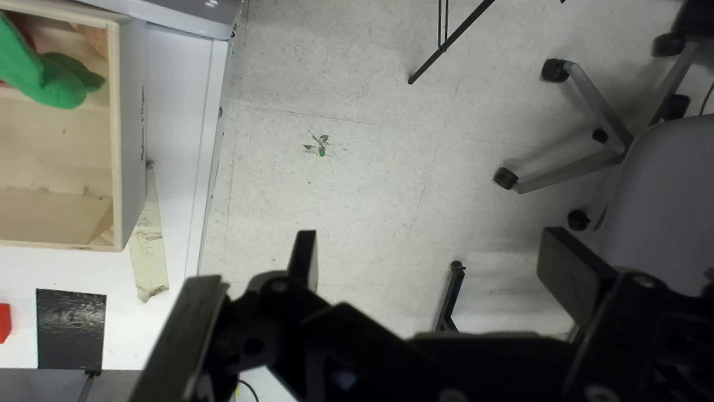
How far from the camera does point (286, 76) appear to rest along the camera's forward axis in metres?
1.040

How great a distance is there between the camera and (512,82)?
1.165 metres

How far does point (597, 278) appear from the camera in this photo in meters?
0.126

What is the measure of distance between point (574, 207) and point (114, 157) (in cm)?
153.2

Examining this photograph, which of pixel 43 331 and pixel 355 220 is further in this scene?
pixel 355 220

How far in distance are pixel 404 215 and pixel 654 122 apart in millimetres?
713

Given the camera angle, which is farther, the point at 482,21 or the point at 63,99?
the point at 482,21

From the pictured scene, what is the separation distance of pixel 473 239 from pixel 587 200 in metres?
0.437

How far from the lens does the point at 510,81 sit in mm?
1162

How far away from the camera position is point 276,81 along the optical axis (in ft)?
3.408

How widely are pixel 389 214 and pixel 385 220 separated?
0.026 metres

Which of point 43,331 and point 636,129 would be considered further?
point 636,129

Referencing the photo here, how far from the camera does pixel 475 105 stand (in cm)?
117.6

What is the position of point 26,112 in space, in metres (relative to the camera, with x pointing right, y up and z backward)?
(-0.202, 0.054, -0.251)

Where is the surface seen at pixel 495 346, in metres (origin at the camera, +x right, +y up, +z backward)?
(0.032, -0.033, -0.094)

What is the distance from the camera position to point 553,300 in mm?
1669

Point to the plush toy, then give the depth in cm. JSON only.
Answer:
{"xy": [61, 81], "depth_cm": 18.9}

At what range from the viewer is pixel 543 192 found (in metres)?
1.384
